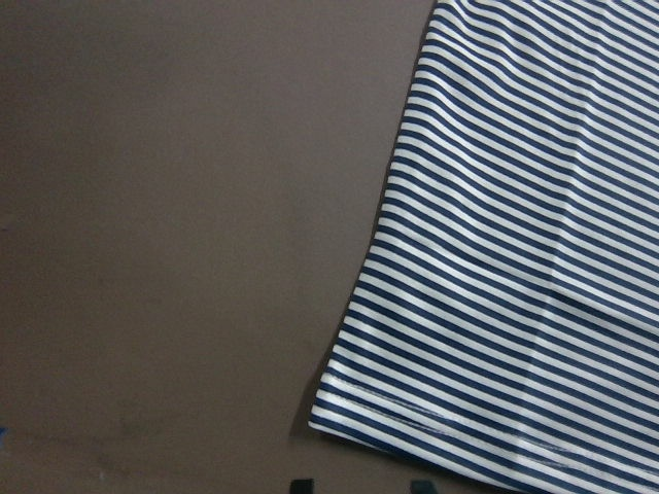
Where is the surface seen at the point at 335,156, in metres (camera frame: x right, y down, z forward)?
(0.002, -0.040, 0.206)

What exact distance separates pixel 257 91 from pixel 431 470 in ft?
0.571

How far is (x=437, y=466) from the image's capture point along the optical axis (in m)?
0.193

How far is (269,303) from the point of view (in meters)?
0.195

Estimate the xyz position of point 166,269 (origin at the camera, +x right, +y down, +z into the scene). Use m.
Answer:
(-0.065, 0.008, 0.190)

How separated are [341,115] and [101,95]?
9.9 centimetres

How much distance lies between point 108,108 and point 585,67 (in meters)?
0.218

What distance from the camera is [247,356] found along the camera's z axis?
7.54 inches

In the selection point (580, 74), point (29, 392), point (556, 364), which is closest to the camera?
point (29, 392)

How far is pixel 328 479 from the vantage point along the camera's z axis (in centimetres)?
19.1

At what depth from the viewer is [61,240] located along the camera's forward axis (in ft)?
0.610

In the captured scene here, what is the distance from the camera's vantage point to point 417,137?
0.209 meters

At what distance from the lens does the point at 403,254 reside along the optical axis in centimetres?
20.2

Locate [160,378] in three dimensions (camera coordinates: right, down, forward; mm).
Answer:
(-66, 50, 186)

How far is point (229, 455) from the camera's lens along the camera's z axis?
186 millimetres

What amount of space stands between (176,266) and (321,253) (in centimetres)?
5.9

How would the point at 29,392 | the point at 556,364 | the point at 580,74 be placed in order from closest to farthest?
the point at 29,392, the point at 556,364, the point at 580,74

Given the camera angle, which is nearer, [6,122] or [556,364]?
[6,122]

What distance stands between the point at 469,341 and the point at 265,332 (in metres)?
0.086

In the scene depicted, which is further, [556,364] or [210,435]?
[556,364]

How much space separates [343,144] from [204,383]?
11.4cm

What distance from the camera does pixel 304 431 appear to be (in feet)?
0.629

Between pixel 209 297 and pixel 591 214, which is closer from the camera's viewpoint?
pixel 209 297
